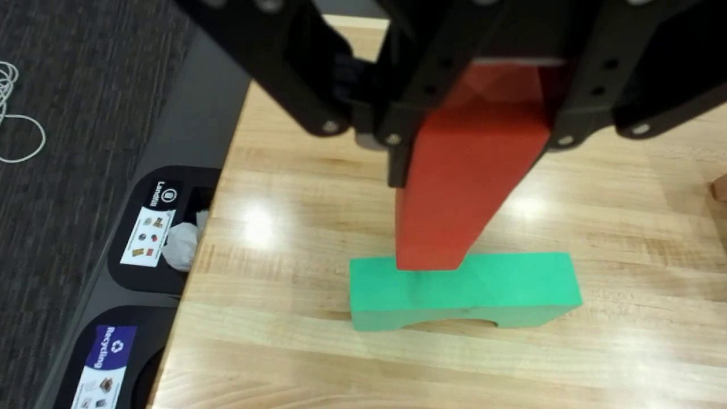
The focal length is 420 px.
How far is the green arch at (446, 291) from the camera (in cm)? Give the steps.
Actual size ≈ 13.1 cm
Endpoints: (350, 294), (578, 288)
Apparent size = √((578 - 350)² + (294 - 288)²) = 228 px
Depth = focal length × actual size / apparent size = 420 × 13.1 / 228 = 24.1 cm
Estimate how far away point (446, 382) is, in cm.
27.1
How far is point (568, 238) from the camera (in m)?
0.318
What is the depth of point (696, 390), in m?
0.270
